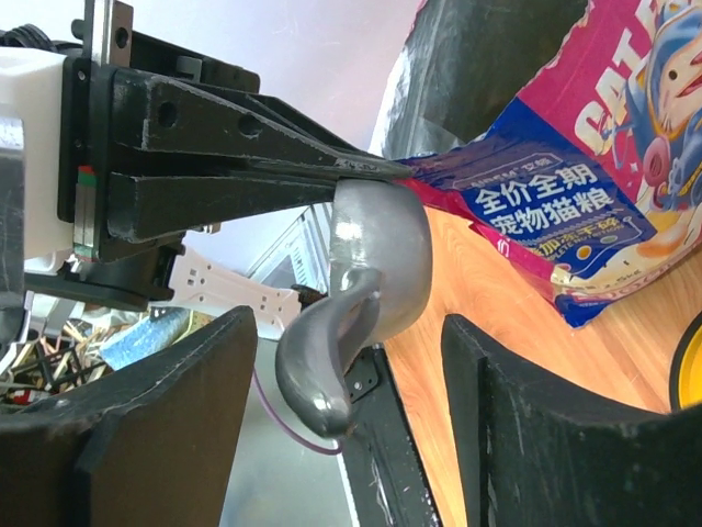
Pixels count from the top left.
> In terms of distance to the camera, which is greater: the point at (603, 70) or the point at (432, 360)?
The point at (432, 360).
> In terms of distance to the camera, which is greater: the point at (184, 89) or the point at (555, 307)?
The point at (555, 307).
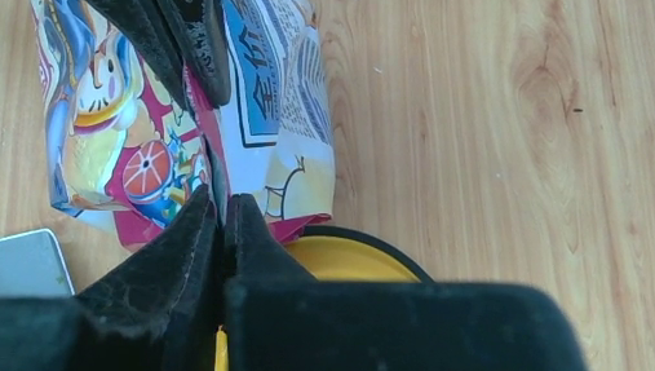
> In terms of distance to the camera, which is greater: the point at (536, 44) or the point at (200, 7)?
The point at (536, 44).
> In terms of distance to the camera, which is greater: the point at (549, 66) or the point at (1, 9)?
The point at (549, 66).
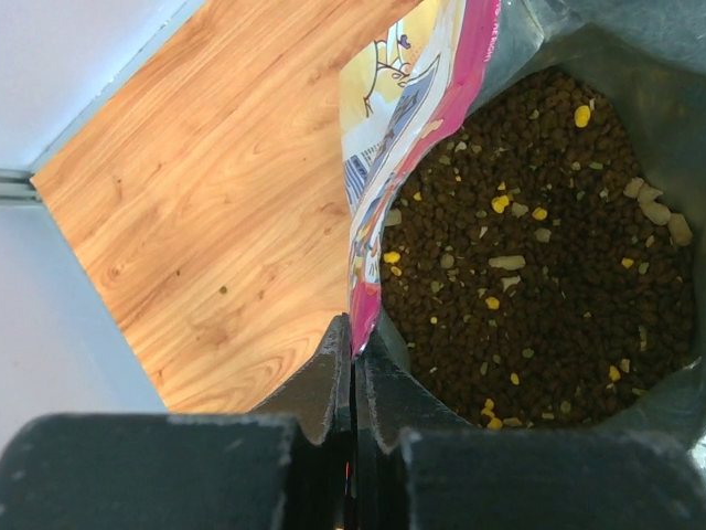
> In terms of distance to the camera, which is greater: the point at (92, 378) or the point at (332, 92)?
The point at (92, 378).
> In terms of distance to the camera, which is greater: the point at (136, 362) or the point at (225, 126)?
The point at (136, 362).
